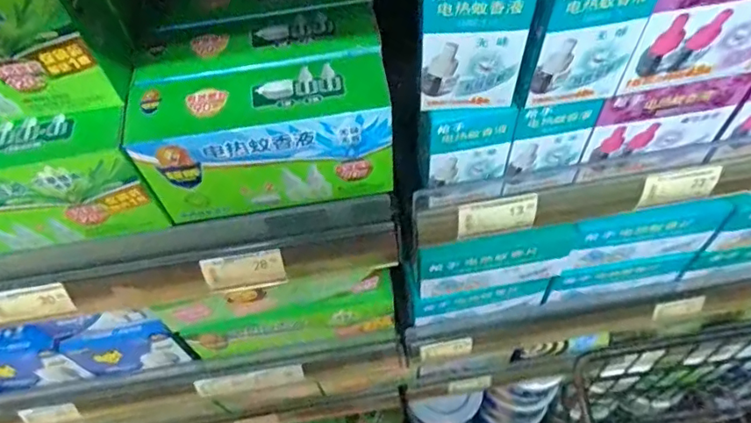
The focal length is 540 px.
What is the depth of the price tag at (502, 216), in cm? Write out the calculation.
Endpoints: (457, 222), (537, 209)
True size ≈ 6.7 cm
Apparent size = √((537 - 457)² + (222 - 209)²) = 81 px
Depth = focal length × true size / apparent size = 540 × 6.7 / 81 = 44.7 cm
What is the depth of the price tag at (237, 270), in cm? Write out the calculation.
Endpoints: (203, 277), (284, 265)
True size ≈ 6.8 cm
Apparent size = √((284 - 203)² + (277 - 265)²) = 82 px
Depth = focal length × true size / apparent size = 540 × 6.8 / 82 = 44.8 cm
